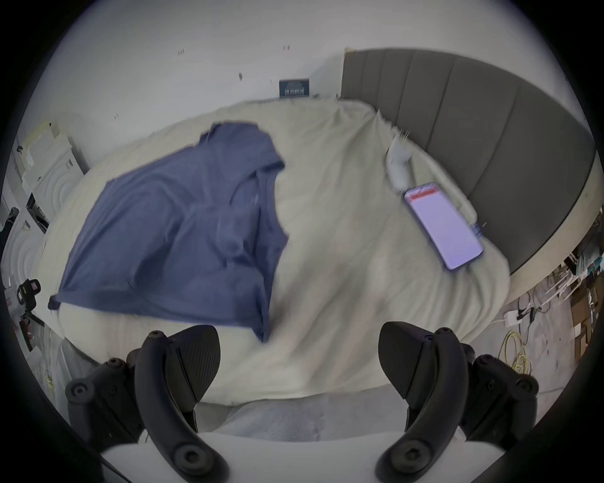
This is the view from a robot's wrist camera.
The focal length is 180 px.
Along the viewing direction, how far away is the spot at pixel (x=205, y=306) in centimetres? Tell me briefly. Around 18.5 cm.
how far apart the spot at pixel (x=154, y=196) and the spot at pixel (x=185, y=285)
Measure in centimetres. Tell me briefly. Best guess: 25.0 cm.
Of the spot at pixel (x=154, y=196) and the spot at pixel (x=185, y=285), which sits deeper in the scene? Tell me briefly. The spot at pixel (x=154, y=196) is further away.
Which one's nearer, the spot at pixel (x=171, y=211) or the spot at pixel (x=190, y=236)? Tell me briefly. The spot at pixel (x=190, y=236), it seems.
Which lies at a shorter distance from the camera: the spot at pixel (x=337, y=388) or the spot at pixel (x=272, y=266)? Tell me briefly. I'd say the spot at pixel (x=337, y=388).
Not the pixel distance, the real one: how far is the spot at pixel (x=171, y=211) from the spot at pixel (x=337, y=388) in centimetres? Tell me briefly. Approximately 36.9 cm.
